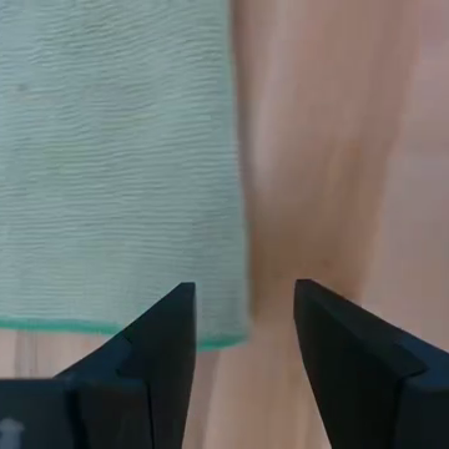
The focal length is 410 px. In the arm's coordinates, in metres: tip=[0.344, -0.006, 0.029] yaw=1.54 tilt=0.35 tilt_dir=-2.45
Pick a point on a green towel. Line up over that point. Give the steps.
Green towel: at (36, 185)
Spot straight below the gripper: (258, 272)
Gap right in the picture ≈ -0.088 m
Gap up in the picture ≈ 0.032 m
Picture right, in the arm's axes = (cos(yaw), sin(yaw)) = (cos(1.54), sin(1.54)) = (0.031, 1.000)
Picture up, in the arm's axes = (-sin(yaw), cos(yaw)) = (-1.000, 0.031)
Move = gap right × picture right + gap up × picture up = -0.088 × (0.031, 1.000) + 0.032 × (-1.000, 0.031) = (-0.035, -0.087) m
Goal = tip + move = (0.344, -0.006) + (-0.035, -0.087) = (0.309, -0.093) m
Length of the move = √((-0.035)² + (-0.087)²) = 0.094 m
Lined up before moving (within 0.02 m)? 0.094 ≥ 0.02, so no
